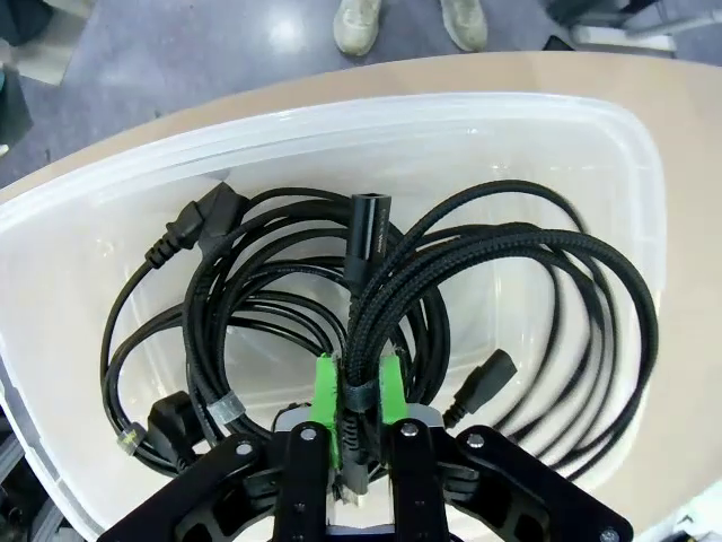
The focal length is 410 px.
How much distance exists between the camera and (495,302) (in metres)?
0.27

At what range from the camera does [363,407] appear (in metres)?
0.15

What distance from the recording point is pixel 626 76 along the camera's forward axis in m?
0.24

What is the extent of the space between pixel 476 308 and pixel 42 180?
0.33m

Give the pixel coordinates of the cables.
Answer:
(372, 295)

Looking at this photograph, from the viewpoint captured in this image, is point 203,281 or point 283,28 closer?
point 203,281

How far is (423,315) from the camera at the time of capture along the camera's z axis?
219mm

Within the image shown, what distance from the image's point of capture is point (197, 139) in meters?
0.12

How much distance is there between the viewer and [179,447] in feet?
0.69

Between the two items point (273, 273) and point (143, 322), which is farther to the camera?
point (143, 322)

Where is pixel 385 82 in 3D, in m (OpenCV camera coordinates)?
(0.016, -0.123, 0.236)

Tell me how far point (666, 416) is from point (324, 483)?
1.443ft

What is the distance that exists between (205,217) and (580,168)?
25.0 cm

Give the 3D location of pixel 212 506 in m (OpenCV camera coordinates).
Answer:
(-0.037, 0.057, 0.087)

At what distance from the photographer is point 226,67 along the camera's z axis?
96.1 centimetres

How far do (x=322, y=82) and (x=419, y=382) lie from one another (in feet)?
0.61

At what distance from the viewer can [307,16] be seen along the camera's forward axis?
945mm

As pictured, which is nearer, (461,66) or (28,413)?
(28,413)
